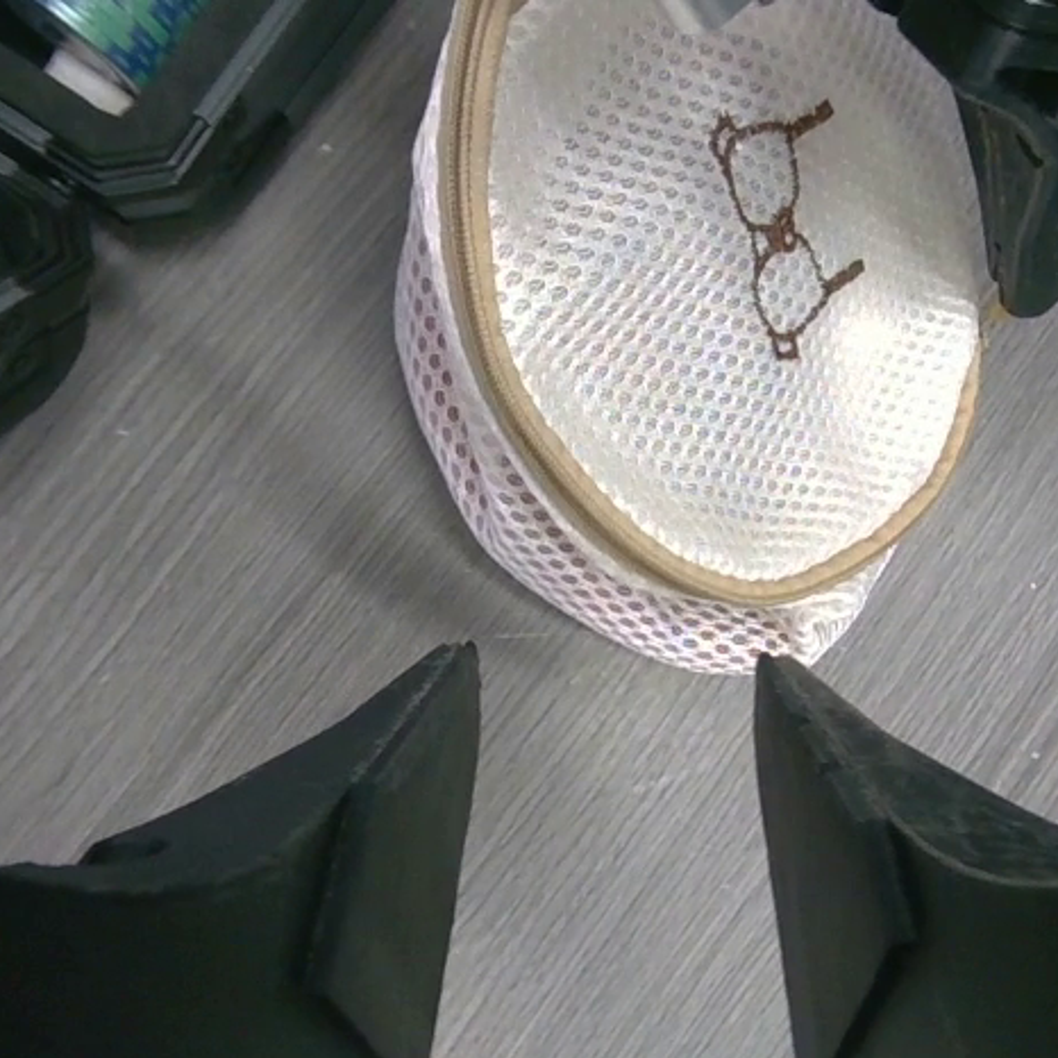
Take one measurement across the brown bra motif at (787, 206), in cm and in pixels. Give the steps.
True size ≈ 4.5 cm
Edges: (770, 123), (811, 324)
Size in pixels = √((811 − 770)² + (324 − 123)²) = 205 px
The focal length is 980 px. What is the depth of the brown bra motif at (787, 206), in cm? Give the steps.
Depth = focal length × true size ÷ size in pixels = 980 × 4.5 ÷ 205 = 21.5 cm
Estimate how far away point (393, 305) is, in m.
0.28
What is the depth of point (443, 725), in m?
0.12
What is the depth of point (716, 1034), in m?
0.28
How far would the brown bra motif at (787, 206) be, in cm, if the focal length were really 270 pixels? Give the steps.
Depth = focal length × true size ÷ size in pixels = 270 × 4.5 ÷ 205 = 5.9 cm
